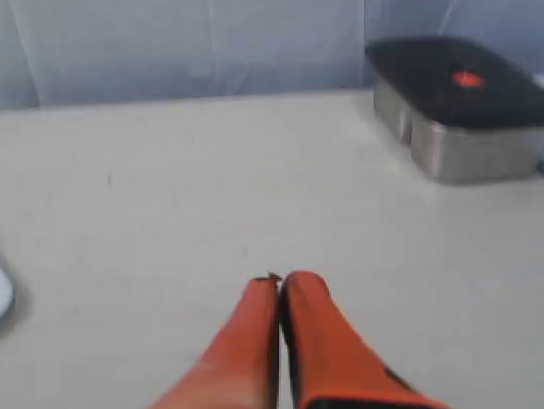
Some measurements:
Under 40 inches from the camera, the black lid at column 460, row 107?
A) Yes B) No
A
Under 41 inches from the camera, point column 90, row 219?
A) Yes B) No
A
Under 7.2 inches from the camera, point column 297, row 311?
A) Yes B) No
A
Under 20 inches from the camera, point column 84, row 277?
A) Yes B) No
A
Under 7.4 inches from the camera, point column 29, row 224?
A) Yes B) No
B
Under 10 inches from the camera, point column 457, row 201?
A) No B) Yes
A
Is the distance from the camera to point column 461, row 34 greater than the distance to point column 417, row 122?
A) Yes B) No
A
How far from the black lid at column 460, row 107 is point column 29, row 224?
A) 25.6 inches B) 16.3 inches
B
